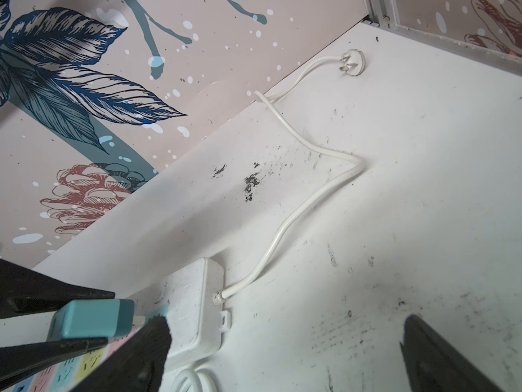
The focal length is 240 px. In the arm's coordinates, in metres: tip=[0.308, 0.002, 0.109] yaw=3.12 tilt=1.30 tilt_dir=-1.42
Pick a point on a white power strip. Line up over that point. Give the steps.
White power strip: at (177, 299)
Spot straight below the gripper: (360, 372)
Gap right in the image ≈ -0.156 m
Gap up in the image ≈ 0.064 m
Image right, in the arm's axes = (cos(yaw), sin(yaw)) = (cos(3.12), sin(3.12)) = (-1.000, 0.022)
Image up, in the arm's axes = (-sin(yaw), cos(yaw)) = (-0.022, -1.000)
Move = gap right · image right + gap up · image up = -0.156 · (-1.000, 0.022) + 0.064 · (-0.022, -1.000) = (0.155, -0.067) m
Goal = tip + move = (0.308, 0.002) + (0.155, -0.067) = (0.463, -0.065) m
Distance to move = √(0.155² + (-0.067)²) = 0.169 m
Lined up before moving (within 0.02 m)? 0.169 ≥ 0.02, so no
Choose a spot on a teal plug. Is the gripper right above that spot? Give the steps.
Teal plug: at (88, 318)
Spot straight below the gripper: (360, 372)
Gap right in the image ≈ -0.170 m
Gap up in the image ≈ 0.032 m
Image right, in the arm's axes = (cos(yaw), sin(yaw)) = (cos(3.12), sin(3.12)) = (-1.000, 0.022)
Image up, in the arm's axes = (-sin(yaw), cos(yaw)) = (-0.022, -1.000)
Move = gap right · image right + gap up · image up = -0.170 · (-1.000, 0.022) + 0.032 · (-0.022, -1.000) = (0.169, -0.036) m
Goal = tip + move = (0.308, 0.002) + (0.169, -0.036) = (0.477, -0.034) m
Distance to move = √(0.169² + (-0.036)²) = 0.173 m
Lined up (within 0.02 m)? 0.173 ≥ 0.02, so no
